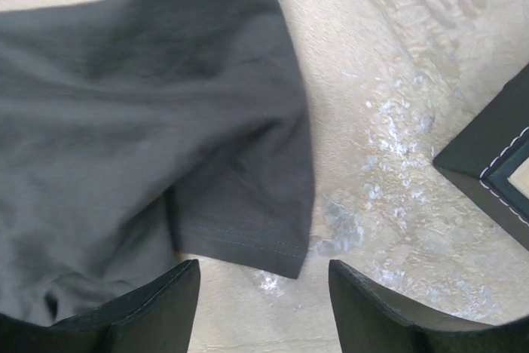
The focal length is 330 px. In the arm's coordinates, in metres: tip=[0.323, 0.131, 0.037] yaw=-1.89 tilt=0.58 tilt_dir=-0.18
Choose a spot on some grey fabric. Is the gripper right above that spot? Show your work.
Grey fabric: at (127, 139)
Going straight down, the gripper lands at: (267, 244)
Error right in the picture: about -0.063 m
Error up in the picture: about 0.056 m
Picture right, in the arm's axes = (cos(yaw), sin(yaw)) = (cos(-1.89), sin(-1.89)) = (-0.314, -0.949)
Picture up, in the arm's axes = (-sin(yaw), cos(yaw)) = (0.949, -0.314)
Move = error right * picture right + error up * picture up = -0.063 * (-0.314, -0.949) + 0.056 * (0.949, -0.314) = (0.073, 0.042) m
New position = tip + move = (0.323, 0.131) + (0.073, 0.042) = (0.396, 0.173) m
Length of the move = sqrt(0.073^2 + 0.042^2) = 0.084 m
Lined up (within 0.02 m)? 0.084 >= 0.02, so no
